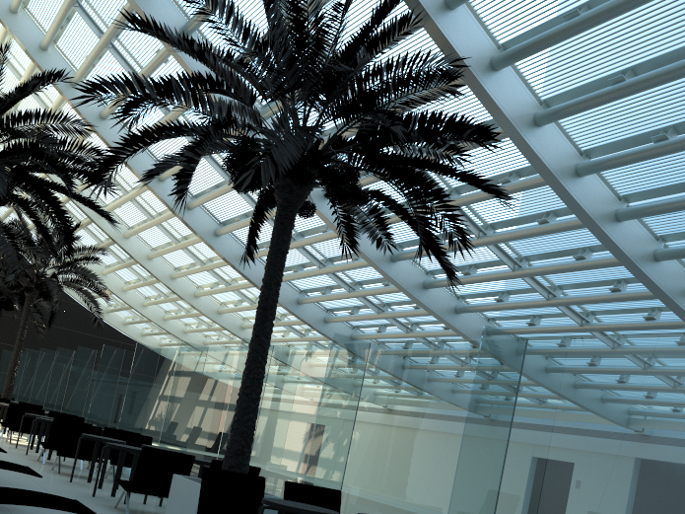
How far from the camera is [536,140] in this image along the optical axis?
1183cm

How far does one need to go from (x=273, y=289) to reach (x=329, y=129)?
6.26 m

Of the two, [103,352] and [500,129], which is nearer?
[500,129]

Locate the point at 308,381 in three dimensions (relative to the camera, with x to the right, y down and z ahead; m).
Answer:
(-0.47, 1.67, 11.47)

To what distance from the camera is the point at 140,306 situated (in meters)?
33.6

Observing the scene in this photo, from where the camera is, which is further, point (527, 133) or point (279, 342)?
point (279, 342)

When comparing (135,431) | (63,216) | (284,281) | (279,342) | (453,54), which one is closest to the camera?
(453,54)

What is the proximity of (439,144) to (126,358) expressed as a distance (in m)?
11.0

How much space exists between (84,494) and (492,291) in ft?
30.4

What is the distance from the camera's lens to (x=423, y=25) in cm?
1136

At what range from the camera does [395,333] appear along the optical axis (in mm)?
21995

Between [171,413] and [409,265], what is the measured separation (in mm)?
5937

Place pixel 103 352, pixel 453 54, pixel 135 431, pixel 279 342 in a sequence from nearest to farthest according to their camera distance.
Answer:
pixel 453 54 → pixel 135 431 → pixel 103 352 → pixel 279 342

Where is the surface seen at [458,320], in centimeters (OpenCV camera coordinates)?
(250, 135, 1842)

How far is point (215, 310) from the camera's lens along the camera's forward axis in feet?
93.9

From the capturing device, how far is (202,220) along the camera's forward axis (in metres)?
22.3

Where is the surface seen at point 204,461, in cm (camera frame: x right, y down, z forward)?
(-201, 295, 1222)

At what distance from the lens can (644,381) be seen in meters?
6.49

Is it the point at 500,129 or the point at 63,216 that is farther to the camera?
the point at 63,216

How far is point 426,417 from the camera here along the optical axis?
8840 millimetres

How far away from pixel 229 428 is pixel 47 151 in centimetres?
484

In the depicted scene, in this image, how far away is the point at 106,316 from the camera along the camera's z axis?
38964 millimetres

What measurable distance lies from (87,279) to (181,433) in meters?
13.3
